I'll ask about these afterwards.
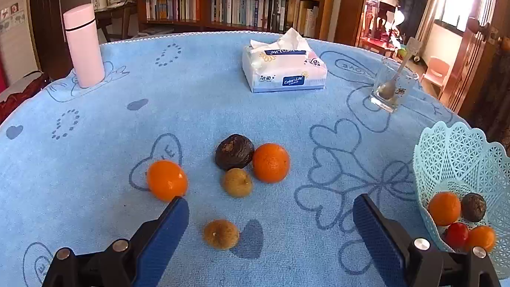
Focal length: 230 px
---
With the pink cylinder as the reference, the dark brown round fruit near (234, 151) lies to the right in the picture.
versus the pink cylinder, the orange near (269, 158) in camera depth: closer
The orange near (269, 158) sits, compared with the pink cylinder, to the right in the photo.
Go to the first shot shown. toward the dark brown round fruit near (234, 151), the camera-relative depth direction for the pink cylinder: closer
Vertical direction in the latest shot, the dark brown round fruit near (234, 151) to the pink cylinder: up.
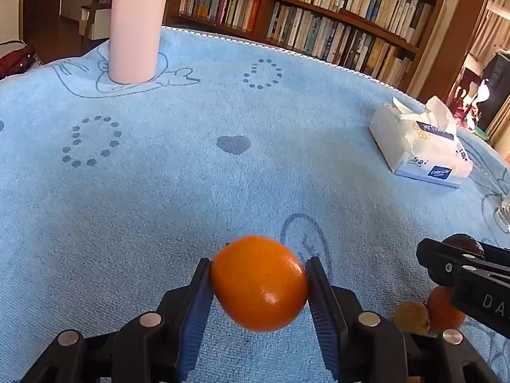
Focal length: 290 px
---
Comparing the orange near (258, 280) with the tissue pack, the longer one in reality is the tissue pack.
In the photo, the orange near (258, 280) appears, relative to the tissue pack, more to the left.
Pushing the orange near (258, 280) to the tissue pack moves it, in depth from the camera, farther
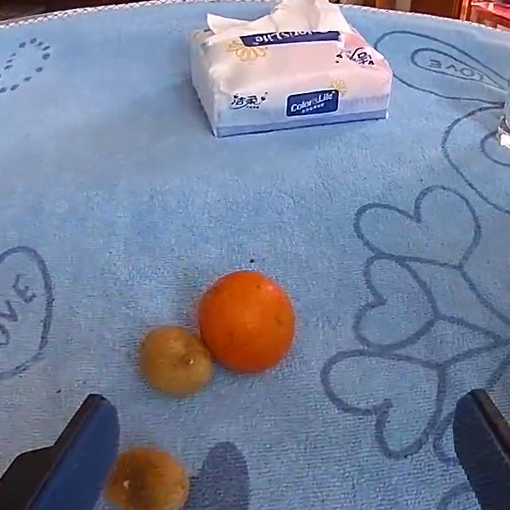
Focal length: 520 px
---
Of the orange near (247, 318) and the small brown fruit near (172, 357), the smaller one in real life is the small brown fruit.
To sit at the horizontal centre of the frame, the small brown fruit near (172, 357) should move right.
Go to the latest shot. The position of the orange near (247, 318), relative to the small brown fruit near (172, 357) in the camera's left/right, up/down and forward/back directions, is 3 cm right, 1 cm up and 0 cm forward.
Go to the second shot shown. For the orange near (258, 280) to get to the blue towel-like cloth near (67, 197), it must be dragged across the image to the left.
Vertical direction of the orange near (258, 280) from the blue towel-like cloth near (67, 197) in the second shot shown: down
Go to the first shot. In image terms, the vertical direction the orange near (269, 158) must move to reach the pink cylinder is up.
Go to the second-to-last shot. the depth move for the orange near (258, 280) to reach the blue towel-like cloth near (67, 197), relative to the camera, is farther
